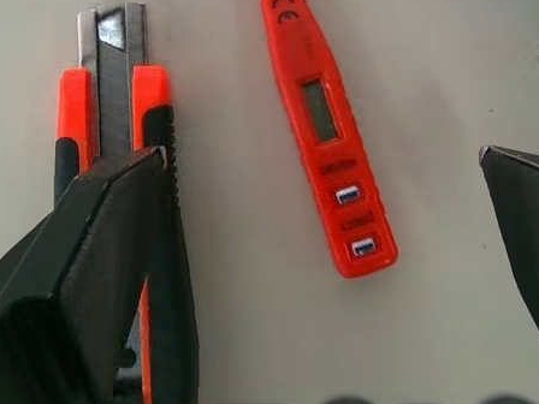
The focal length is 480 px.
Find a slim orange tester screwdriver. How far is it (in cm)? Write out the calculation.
Pixel: (311, 89)
Edges: (276, 76), (332, 57)
Span in the image = √((332 - 276)² + (76 - 57)²) = 59 px
Real span ≈ 1.7 cm
Depth = focal length · real span / span in the image = 480 · 1.7 / 59 = 13.8 cm
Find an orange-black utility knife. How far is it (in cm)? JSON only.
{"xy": [119, 124], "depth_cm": 13.1}
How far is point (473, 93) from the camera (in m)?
0.143
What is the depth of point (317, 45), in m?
0.133
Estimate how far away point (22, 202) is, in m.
0.131
